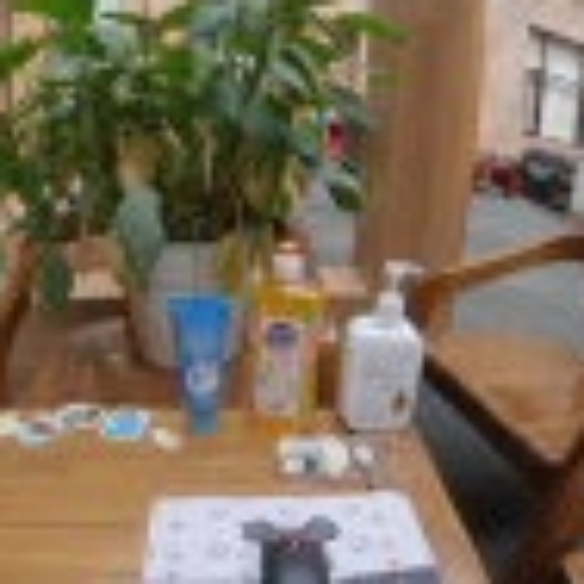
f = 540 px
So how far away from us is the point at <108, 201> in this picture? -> 93.1 cm
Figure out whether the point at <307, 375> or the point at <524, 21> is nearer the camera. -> the point at <307, 375>
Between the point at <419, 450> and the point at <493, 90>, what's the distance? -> 730.3 cm
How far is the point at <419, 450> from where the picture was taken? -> 59.8 cm
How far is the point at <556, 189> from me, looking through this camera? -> 603.9 cm
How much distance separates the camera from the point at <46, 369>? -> 107.3 cm
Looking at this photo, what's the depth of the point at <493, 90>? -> 671.4 cm
